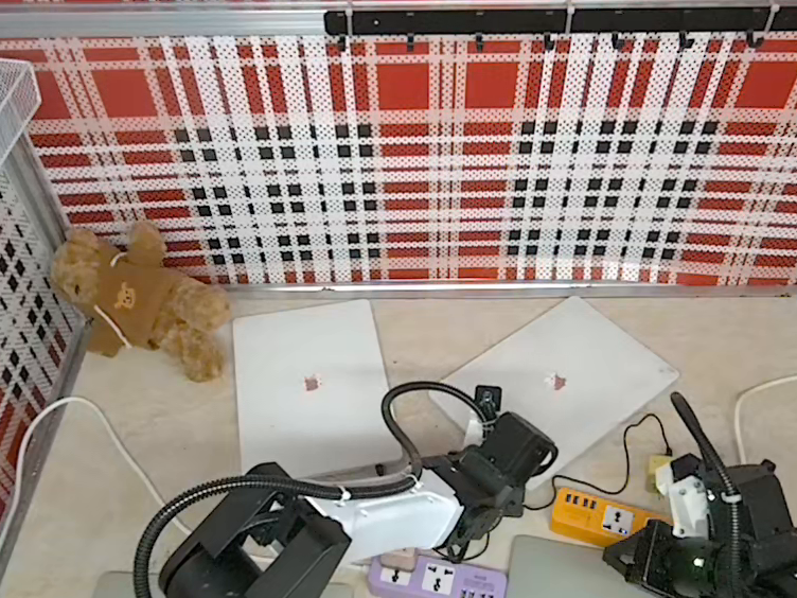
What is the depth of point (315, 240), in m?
1.227
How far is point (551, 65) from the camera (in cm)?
98.9
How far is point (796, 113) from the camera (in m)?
1.044
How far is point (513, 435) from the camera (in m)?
0.765
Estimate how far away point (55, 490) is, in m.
1.012
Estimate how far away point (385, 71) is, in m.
0.988
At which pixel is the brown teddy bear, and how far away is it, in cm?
(129, 294), 111.7 cm
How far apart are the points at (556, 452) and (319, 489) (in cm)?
31.6
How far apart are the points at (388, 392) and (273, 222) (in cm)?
48.0
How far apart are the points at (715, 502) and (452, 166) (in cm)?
63.0
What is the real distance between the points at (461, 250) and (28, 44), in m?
0.662
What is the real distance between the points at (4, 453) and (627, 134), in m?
0.957
